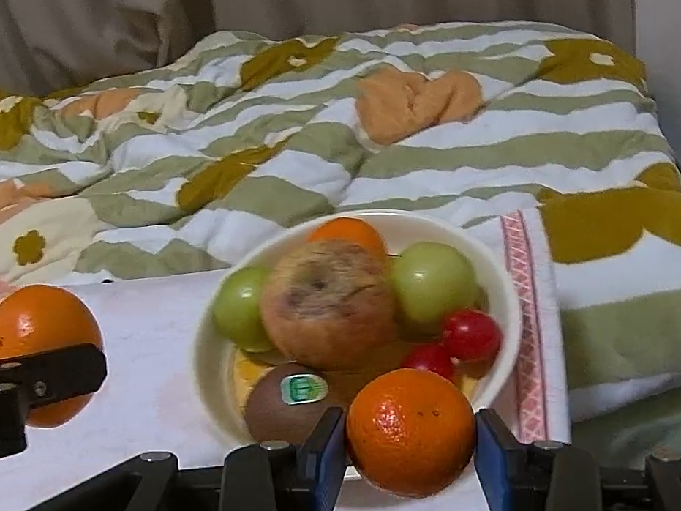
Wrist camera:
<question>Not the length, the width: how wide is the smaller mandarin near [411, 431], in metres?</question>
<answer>0.031 m</answer>
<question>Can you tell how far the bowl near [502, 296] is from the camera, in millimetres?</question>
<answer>316 mm</answer>
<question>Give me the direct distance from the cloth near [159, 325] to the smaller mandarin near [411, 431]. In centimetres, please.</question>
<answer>31.7 cm</answer>
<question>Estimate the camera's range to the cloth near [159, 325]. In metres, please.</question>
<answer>0.382 m</answer>
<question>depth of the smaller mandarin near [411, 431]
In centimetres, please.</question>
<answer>12.7 cm</answer>
